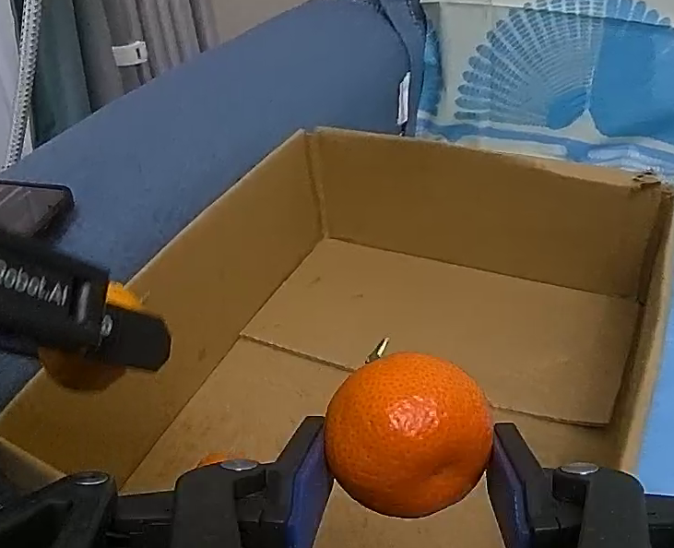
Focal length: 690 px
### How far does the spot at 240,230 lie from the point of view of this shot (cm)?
About 47.8 cm.

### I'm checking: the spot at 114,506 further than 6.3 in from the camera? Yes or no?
No.

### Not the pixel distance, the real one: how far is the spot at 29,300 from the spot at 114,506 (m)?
About 0.069 m.

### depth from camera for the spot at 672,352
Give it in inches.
About 18.3 in.

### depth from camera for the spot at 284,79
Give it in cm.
About 59.9 cm.

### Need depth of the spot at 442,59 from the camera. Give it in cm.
About 71.6 cm.

